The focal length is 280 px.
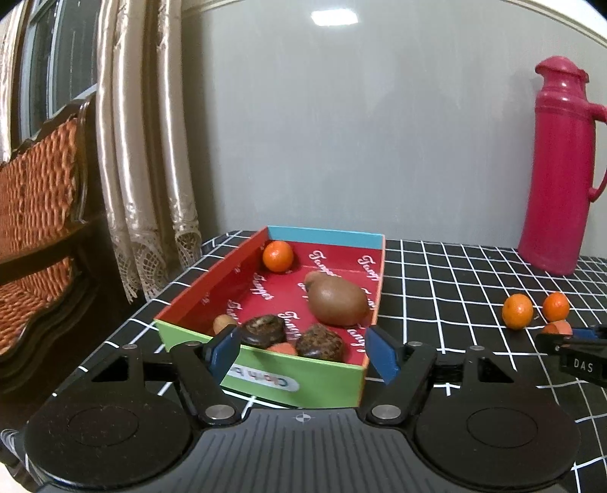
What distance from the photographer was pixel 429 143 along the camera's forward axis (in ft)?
1.47

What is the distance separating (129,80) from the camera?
0.39 meters

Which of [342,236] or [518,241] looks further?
[518,241]

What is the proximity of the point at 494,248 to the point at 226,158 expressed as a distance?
0.58 m

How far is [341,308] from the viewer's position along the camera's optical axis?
26.2 centimetres

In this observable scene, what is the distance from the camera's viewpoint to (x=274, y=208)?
58.8 centimetres

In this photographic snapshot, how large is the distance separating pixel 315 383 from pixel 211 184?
0.55 meters

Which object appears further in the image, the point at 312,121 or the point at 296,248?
the point at 312,121

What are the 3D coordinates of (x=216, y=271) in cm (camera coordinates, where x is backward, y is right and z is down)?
(-29.1, -9.2, 1.1)

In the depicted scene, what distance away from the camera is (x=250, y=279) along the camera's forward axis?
1.198 ft

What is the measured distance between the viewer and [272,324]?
244mm

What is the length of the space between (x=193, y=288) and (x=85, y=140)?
572mm

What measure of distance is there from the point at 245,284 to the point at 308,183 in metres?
0.28

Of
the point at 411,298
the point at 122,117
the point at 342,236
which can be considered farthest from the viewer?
the point at 122,117

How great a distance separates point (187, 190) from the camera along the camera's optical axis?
54.9 cm

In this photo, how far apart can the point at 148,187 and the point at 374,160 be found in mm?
446

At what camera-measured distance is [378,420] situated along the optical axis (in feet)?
0.19

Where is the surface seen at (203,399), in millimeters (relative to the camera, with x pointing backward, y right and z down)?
(-64, -26, 36)

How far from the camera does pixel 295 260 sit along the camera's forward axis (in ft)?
1.34

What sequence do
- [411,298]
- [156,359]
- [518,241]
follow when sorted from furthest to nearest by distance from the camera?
[518,241]
[411,298]
[156,359]

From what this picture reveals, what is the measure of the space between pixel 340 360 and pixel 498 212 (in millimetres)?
455

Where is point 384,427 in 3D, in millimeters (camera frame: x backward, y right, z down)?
(-56, 19, 39)

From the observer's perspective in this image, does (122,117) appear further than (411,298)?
Yes
